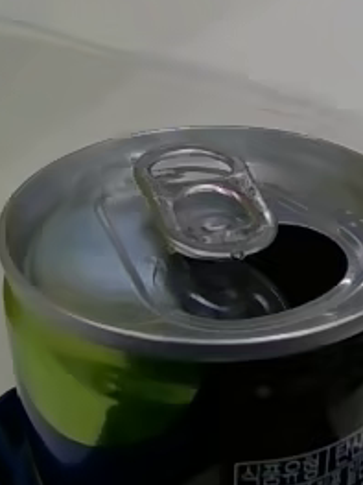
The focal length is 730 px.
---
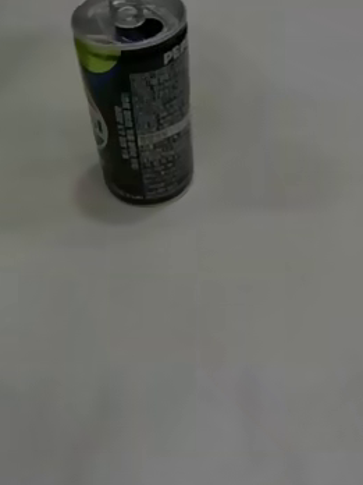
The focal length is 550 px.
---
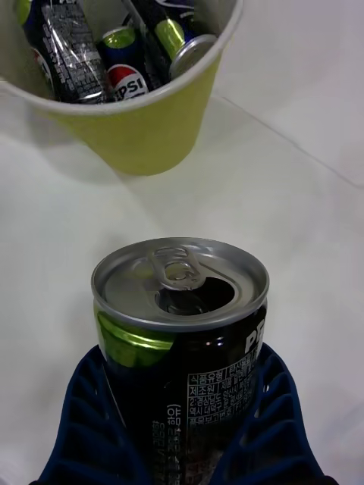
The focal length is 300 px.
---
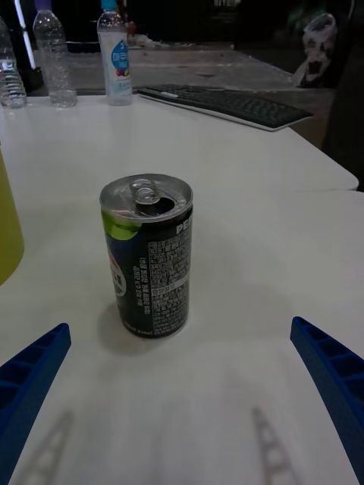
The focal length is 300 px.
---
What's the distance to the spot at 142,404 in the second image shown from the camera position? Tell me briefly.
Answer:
Depth: 23.2 cm.
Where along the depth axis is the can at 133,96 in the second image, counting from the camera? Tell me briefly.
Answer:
24.1 cm from the camera.
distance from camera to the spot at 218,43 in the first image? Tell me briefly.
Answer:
Somewhere near 30.5 cm.
